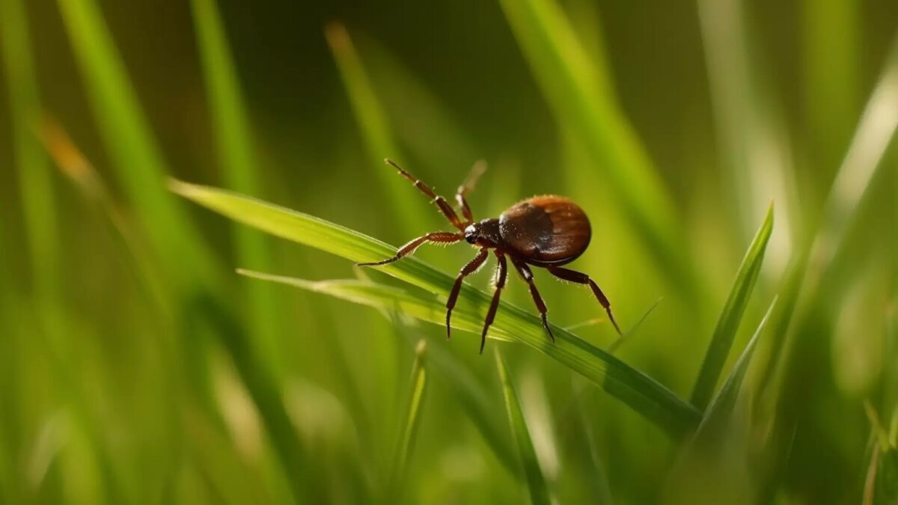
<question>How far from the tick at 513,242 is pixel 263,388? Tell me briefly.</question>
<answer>The distance of pixel 263,388 from the tick at 513,242 is about 1.2 cm.</answer>
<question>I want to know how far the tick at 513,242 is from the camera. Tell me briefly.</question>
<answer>The range from the camera to the tick at 513,242 is 4.6 cm.</answer>
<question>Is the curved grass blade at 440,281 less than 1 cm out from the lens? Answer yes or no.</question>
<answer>No.</answer>
